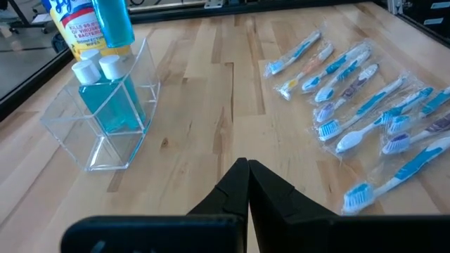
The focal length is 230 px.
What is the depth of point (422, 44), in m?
0.402
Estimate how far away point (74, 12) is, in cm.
37.2
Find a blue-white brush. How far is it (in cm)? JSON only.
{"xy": [360, 197], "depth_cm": 19.1}
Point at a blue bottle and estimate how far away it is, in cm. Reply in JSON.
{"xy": [116, 37], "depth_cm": 25.4}
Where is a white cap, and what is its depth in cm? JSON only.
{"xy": [86, 72], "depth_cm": 24.6}
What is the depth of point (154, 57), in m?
0.467
